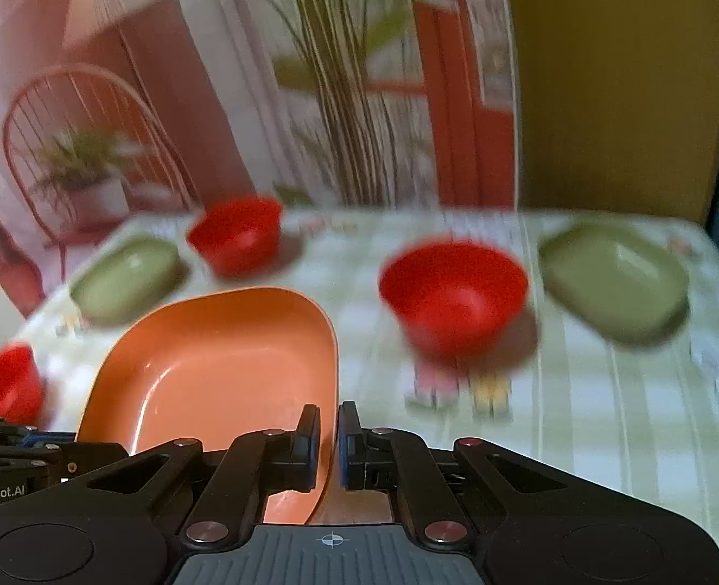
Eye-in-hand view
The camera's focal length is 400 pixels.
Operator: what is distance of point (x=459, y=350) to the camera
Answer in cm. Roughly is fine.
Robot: 31 cm
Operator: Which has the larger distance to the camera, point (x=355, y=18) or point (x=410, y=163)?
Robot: Point (x=410, y=163)
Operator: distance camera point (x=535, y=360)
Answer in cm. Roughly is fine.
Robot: 30 cm
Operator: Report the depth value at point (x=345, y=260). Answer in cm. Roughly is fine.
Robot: 45 cm
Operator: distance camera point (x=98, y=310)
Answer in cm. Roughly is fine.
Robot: 40 cm
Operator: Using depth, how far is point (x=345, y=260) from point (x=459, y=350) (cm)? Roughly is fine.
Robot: 18 cm
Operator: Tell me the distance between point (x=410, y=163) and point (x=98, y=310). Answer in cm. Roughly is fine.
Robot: 44 cm
